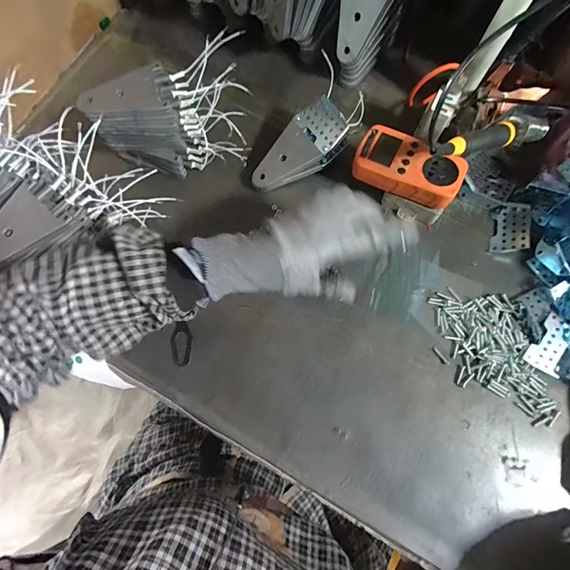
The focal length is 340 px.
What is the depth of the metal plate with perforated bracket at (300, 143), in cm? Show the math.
Edge pixels: (259, 190), (340, 110)
Actual span ≈ 15.2 cm
Span in pixels = √((340 - 259)² + (190 - 110)²) = 114 px
Distance = focal length · actual span / span in pixels = 340 · 15.2 / 114 = 45.3 cm
